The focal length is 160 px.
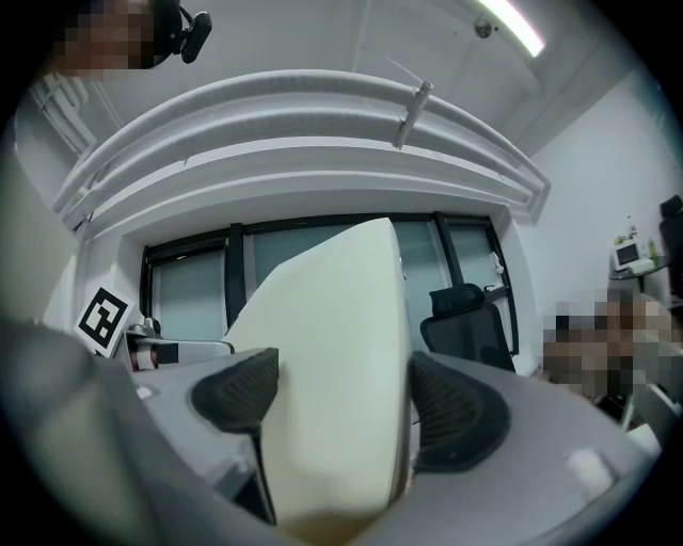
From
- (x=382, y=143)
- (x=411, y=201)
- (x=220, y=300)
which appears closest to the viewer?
(x=382, y=143)

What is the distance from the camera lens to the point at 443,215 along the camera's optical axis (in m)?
1.331

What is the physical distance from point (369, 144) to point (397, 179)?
305 mm

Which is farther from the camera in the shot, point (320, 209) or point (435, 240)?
point (435, 240)

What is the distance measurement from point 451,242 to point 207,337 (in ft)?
6.837

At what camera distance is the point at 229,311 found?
2.810 ft

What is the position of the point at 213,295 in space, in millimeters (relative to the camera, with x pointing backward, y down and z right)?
(-946, 162, -907)

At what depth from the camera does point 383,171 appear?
100.5 cm

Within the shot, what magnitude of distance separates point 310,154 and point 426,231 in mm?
1154

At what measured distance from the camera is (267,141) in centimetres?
71.3

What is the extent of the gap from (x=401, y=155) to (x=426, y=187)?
299mm

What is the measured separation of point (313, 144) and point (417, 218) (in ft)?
3.398

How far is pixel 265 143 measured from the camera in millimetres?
715

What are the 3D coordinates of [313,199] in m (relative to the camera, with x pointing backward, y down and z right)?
(-0.943, -0.456, -0.186)

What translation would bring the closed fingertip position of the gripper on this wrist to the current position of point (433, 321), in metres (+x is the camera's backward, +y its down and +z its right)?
(-0.673, 0.210, 0.496)

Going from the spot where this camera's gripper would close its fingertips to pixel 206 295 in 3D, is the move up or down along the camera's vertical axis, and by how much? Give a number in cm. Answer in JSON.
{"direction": "down", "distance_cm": 11.1}

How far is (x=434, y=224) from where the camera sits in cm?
135.5

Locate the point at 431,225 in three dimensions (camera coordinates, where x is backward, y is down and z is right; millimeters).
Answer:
(-1369, -447, 834)

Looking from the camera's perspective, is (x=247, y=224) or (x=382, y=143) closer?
(x=382, y=143)

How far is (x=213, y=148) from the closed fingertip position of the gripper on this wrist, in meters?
1.075

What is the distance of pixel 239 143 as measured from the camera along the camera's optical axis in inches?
23.95

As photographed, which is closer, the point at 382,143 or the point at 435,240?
the point at 382,143

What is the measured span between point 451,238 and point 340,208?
1133 millimetres

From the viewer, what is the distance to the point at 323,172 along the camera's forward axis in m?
0.913

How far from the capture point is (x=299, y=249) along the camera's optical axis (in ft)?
3.713

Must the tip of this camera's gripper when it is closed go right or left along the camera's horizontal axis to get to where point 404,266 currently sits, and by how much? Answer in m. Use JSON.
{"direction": "right", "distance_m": 0.505}

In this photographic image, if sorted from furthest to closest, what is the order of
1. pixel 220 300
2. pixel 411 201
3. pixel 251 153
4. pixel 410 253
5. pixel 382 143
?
pixel 410 253 → pixel 411 201 → pixel 220 300 → pixel 382 143 → pixel 251 153
